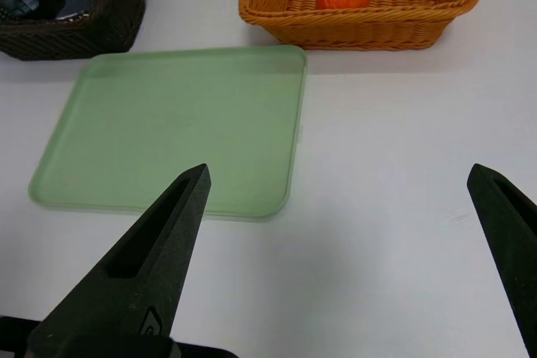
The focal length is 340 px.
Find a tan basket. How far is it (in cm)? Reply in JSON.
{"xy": [397, 25], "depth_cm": 40.8}
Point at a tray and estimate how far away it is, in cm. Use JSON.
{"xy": [170, 111], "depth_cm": 49.3}
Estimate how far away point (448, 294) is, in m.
0.34
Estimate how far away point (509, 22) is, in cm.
45.8
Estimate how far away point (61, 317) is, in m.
0.06
